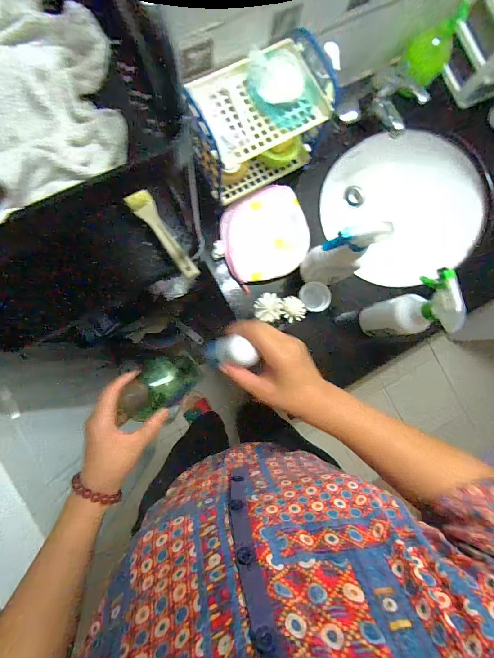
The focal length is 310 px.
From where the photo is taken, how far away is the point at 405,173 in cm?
80.0

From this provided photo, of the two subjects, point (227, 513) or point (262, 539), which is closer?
point (262, 539)

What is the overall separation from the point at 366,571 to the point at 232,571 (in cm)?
9.3

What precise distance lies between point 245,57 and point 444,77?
547 millimetres

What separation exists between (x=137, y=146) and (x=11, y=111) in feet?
0.980

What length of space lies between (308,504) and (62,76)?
0.379 metres

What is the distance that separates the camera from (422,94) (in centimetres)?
57.3

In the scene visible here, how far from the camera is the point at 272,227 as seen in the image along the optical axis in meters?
0.633

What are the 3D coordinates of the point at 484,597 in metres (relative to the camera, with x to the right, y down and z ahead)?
(0.141, 0.159, 0.182)

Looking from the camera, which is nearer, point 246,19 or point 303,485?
point 303,485

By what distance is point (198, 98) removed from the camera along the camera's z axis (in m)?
0.499

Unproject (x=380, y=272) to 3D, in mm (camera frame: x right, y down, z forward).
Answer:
(363, -155, 836)

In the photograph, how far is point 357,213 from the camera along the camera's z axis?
86.7 centimetres

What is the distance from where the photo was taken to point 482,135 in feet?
2.487

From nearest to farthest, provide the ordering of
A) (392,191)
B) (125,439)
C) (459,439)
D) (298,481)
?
(298,481) < (125,439) < (392,191) < (459,439)

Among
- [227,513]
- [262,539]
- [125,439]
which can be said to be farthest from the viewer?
[125,439]

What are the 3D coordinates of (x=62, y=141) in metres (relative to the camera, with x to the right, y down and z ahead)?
(-0.133, -0.135, 0.221)

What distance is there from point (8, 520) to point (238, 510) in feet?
1.383

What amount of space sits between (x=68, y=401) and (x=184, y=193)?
495mm

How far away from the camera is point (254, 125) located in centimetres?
50.5

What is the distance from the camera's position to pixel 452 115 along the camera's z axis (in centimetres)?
76.6

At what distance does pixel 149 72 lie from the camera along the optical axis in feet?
1.436

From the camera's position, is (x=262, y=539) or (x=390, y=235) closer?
(x=262, y=539)
